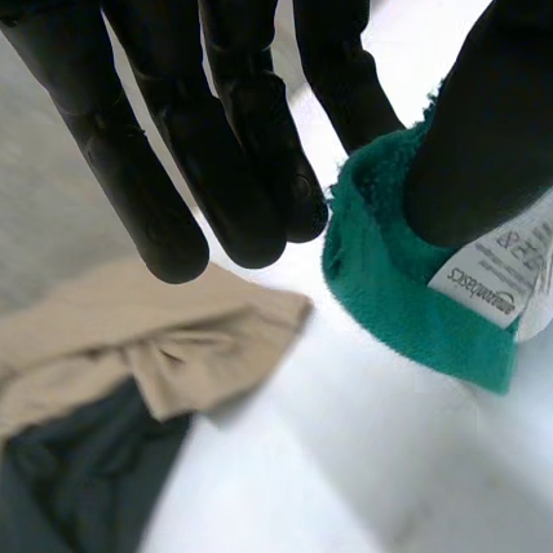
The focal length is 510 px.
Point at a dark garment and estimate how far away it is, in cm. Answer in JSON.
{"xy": [80, 478], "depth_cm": 38.6}
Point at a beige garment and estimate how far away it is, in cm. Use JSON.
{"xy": [203, 340], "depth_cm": 41.1}
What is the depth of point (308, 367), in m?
0.394
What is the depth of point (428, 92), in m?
0.523
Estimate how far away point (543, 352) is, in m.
0.284
